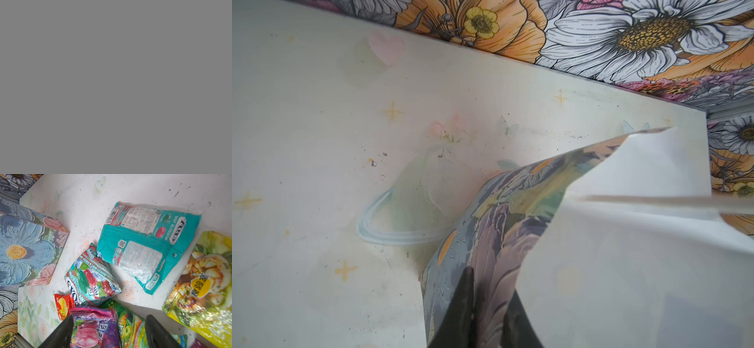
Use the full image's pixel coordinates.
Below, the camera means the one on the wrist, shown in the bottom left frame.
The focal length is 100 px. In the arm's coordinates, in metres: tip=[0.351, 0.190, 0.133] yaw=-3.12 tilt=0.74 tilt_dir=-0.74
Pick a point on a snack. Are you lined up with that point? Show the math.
Snack: at (145, 244)
Spot straight below the gripper: (145, 291)
Error right in the picture ~ 0.010 m
Error up in the picture ~ 0.077 m
Picture right, in the arm's axes = (cos(yaw), sin(yaw)) = (cos(-3.12), sin(-3.12)) = (-1.000, -0.022)
Picture up, in the arm's axes = (-sin(yaw), cos(yaw)) = (0.022, -1.000)
Move = error right * picture right + error up * picture up = 0.010 * (-1.000, -0.022) + 0.077 * (0.022, -1.000) = (-0.008, -0.077) m
Target = tip + move = (0.351, 0.190) + (-0.008, -0.077) = (0.343, 0.113) m
Distance to move = sqrt((-0.008)**2 + (-0.077)**2) = 0.077 m
Lined up (within 0.02 m)? 0.077 >= 0.02, so no
